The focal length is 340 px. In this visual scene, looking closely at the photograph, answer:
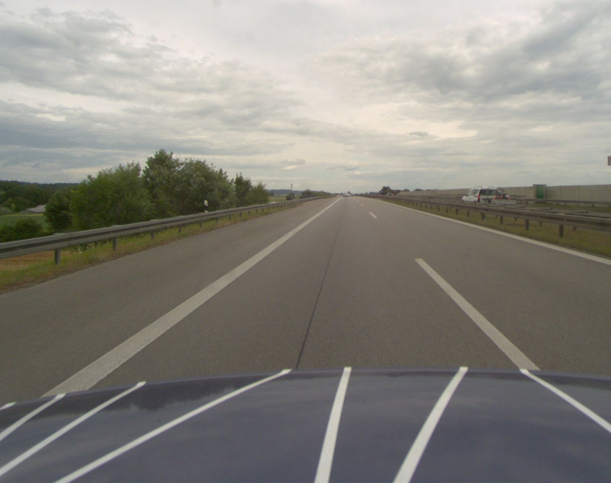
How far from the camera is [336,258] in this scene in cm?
869

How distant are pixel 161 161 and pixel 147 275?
21178 mm

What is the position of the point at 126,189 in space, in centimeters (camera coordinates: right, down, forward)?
(-1045, -322, 2170)

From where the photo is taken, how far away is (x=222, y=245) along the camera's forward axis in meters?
11.7

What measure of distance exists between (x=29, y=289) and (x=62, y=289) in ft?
1.69

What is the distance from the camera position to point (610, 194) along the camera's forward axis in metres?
27.0

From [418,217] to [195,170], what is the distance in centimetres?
1595

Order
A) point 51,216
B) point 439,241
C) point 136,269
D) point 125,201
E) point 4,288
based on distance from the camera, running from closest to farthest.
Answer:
point 4,288 → point 136,269 → point 439,241 → point 125,201 → point 51,216

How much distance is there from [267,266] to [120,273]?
3.22 metres

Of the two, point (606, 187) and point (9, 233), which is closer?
point (606, 187)

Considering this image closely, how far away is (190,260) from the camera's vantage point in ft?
31.1

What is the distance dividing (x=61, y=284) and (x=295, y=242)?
240 inches

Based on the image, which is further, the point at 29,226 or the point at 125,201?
the point at 29,226

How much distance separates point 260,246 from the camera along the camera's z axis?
11283 millimetres

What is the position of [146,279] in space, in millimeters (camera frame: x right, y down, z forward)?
(-3148, 719, 7614)

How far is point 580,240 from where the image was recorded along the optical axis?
9.13 metres

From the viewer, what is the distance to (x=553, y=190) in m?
36.0

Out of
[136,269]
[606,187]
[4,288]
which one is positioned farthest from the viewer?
[606,187]

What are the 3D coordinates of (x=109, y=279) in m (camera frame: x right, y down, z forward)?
(-3.95, 0.72, 7.81)

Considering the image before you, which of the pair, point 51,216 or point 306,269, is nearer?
point 306,269

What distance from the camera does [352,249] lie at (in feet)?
32.4

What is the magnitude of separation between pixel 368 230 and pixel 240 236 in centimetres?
513

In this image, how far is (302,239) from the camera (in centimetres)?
1224
